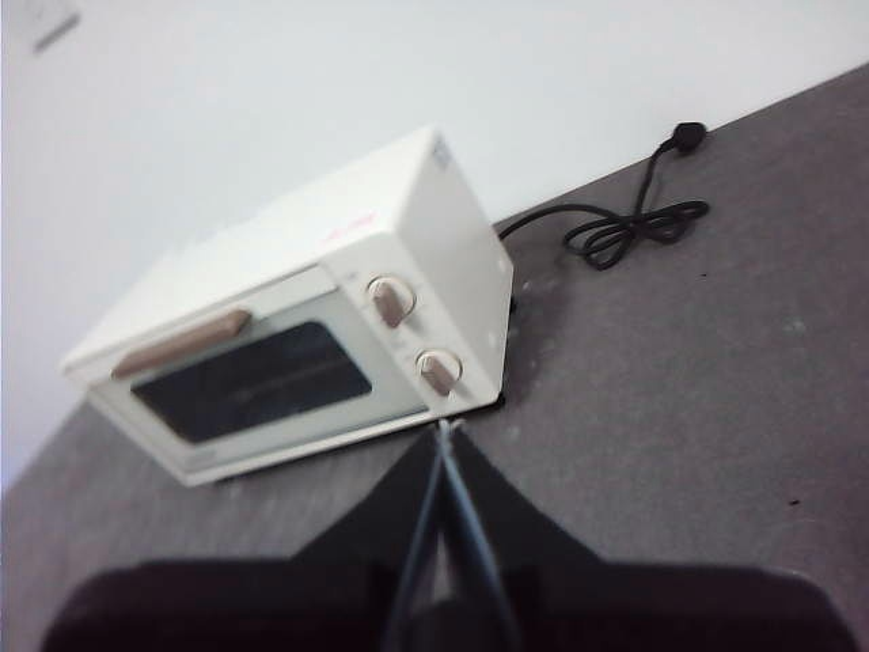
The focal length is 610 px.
[request] Horizontal alignment with the knob @ x=394, y=298 requires moving which way, left or right?
[a] left
[b] right
[reply] a
[request] Along the approach direction, how far is the knob @ x=394, y=298 past the fingertips?
[a] 12.0 in
[b] 35.4 in
[c] 20.6 in
[reply] a
